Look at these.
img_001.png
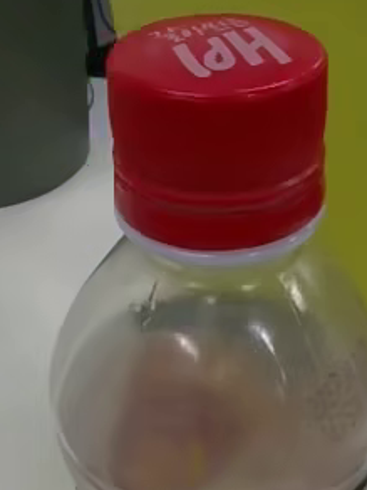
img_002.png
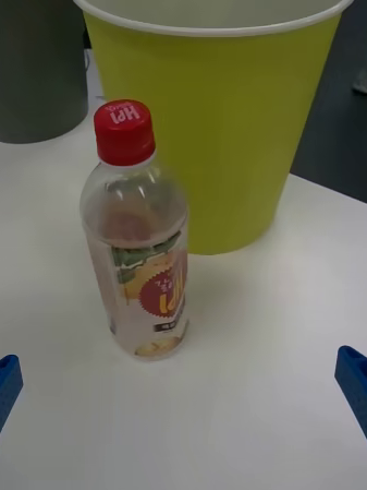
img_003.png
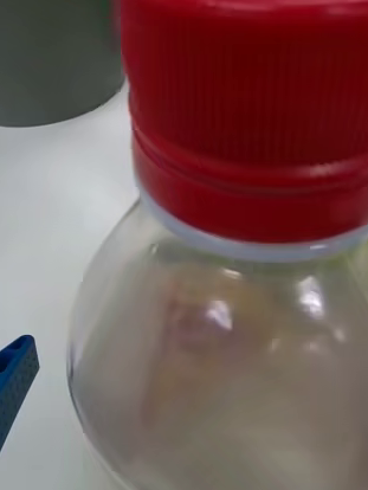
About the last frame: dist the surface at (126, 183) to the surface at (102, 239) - 2 in.
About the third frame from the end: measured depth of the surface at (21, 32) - 16 in.
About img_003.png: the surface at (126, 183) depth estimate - 14 in.
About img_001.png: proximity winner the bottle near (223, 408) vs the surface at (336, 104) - The bottle near (223, 408).
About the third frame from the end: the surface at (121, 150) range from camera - 4 in.
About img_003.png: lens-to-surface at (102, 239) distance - 12 in.
